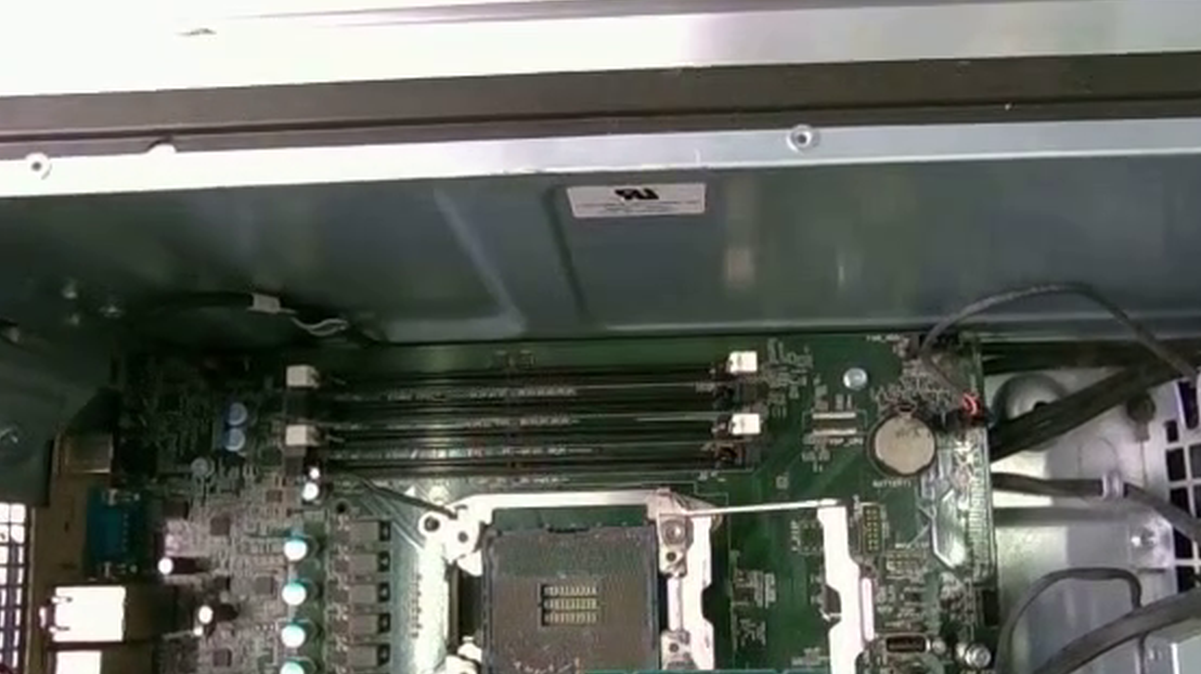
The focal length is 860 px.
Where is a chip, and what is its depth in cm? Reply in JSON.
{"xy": [571, 597], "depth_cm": 28.7}
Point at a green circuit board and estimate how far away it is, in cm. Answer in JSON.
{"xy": [822, 395], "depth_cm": 29.6}
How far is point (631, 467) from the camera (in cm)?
29.2
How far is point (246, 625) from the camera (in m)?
0.293
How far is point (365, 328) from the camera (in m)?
0.294
